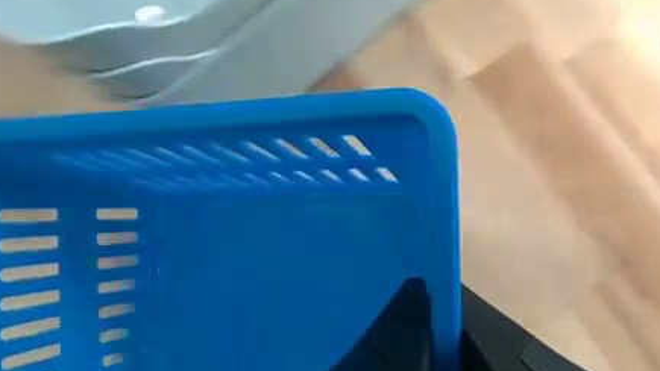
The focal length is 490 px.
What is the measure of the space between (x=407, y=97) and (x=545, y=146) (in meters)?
0.17

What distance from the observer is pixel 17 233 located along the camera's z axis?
13.8 cm

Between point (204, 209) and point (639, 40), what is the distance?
0.22 meters

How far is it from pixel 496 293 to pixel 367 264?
9.1 centimetres

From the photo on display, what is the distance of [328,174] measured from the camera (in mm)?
149

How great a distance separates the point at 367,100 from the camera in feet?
0.28

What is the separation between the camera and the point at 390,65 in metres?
0.26

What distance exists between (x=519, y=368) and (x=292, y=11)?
0.16 meters

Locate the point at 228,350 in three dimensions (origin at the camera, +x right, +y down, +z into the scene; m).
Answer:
(-0.034, 0.057, 0.170)

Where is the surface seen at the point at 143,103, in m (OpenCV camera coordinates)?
(-0.066, -0.029, 0.185)

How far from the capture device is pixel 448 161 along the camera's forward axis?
79 millimetres

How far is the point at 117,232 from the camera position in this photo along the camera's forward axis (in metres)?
0.17

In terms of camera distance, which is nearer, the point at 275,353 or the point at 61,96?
the point at 275,353

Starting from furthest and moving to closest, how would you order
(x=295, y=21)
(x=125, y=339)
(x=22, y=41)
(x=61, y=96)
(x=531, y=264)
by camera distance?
(x=61, y=96) → (x=531, y=264) → (x=295, y=21) → (x=125, y=339) → (x=22, y=41)

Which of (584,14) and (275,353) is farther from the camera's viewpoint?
(584,14)

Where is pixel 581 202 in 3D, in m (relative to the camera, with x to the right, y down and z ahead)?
(0.120, 0.008, 0.222)

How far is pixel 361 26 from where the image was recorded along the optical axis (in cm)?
24.0

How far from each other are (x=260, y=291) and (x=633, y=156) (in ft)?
0.60

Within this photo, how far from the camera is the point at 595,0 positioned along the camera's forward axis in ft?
0.80

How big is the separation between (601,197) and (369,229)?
13.0 cm

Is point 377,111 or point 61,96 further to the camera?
point 61,96

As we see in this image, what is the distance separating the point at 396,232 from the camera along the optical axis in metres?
0.16

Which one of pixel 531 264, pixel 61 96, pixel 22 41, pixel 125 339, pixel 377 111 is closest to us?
pixel 377 111
